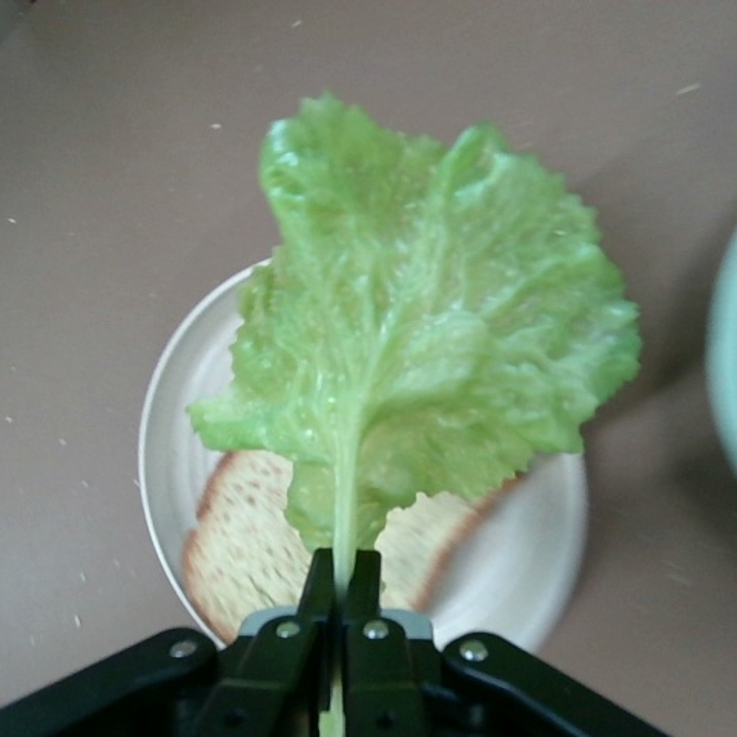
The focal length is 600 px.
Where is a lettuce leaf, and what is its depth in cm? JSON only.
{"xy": [438, 329], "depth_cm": 16.1}
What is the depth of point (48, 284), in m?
0.325
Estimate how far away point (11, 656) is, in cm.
35.4
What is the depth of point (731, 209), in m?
0.215
